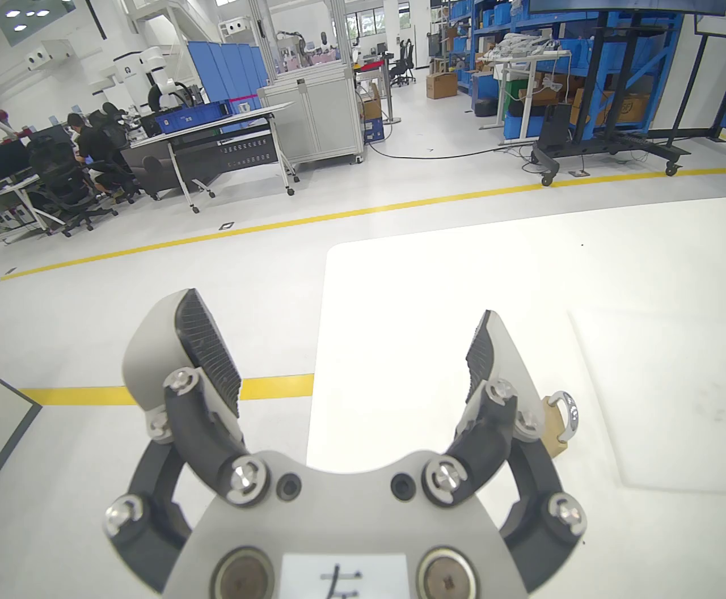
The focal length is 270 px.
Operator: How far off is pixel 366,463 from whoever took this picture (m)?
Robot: 0.257
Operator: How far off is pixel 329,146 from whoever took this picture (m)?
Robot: 2.851
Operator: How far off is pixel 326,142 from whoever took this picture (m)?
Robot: 2.827
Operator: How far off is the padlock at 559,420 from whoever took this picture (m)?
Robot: 0.220
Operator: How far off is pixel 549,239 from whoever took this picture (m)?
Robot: 0.430
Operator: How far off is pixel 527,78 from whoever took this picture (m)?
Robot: 2.618
